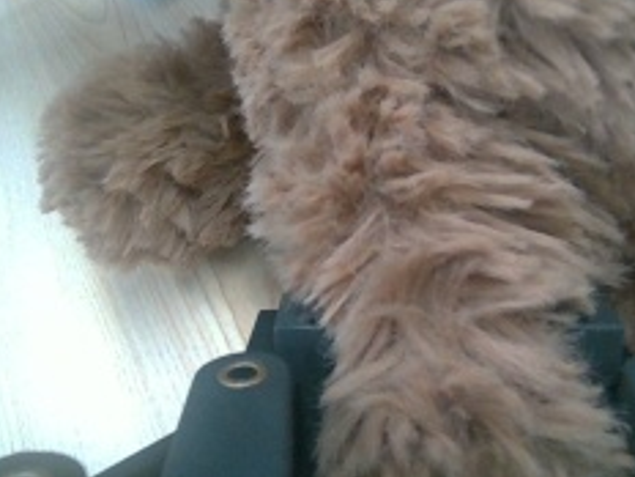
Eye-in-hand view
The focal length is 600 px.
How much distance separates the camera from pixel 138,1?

27.2 cm

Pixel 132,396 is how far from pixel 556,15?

12.8 cm

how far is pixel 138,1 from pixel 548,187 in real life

24.7 cm

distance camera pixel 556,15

7.2 cm

